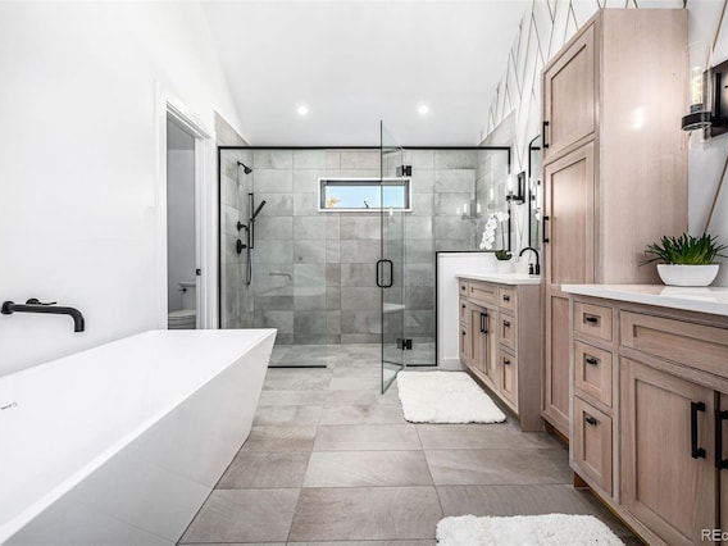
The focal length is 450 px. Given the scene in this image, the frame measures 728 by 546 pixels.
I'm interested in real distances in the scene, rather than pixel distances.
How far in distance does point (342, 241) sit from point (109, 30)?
2.95 metres

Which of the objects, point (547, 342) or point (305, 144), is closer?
point (547, 342)

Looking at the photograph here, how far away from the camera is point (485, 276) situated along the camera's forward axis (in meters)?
3.12

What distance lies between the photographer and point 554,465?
82.6 inches

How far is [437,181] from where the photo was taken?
4.56 metres

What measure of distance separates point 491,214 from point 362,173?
1531 mm

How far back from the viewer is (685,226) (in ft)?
6.19

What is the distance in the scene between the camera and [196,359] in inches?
87.8

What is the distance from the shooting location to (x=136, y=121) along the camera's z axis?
270 cm

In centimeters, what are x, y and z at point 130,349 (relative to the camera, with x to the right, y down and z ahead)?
(-119, 39, 232)

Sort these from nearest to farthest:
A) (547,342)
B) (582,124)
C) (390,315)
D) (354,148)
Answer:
(582,124), (547,342), (390,315), (354,148)

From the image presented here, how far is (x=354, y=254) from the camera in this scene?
199 inches

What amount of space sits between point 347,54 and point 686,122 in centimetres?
324

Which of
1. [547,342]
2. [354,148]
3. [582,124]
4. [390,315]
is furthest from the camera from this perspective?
[354,148]

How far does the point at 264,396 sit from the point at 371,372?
1.02 metres

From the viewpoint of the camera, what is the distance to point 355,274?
5.07m

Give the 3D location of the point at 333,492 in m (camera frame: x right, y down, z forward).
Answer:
(-0.12, 0.92, 1.88)

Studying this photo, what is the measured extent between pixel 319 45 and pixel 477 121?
5.95 feet

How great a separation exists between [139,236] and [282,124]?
8.66ft

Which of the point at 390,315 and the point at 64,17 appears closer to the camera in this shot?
the point at 64,17

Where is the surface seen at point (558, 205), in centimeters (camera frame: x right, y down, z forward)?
(101, -35, 233)

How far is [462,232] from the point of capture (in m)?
4.50

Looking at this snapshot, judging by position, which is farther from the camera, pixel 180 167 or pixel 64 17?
pixel 180 167
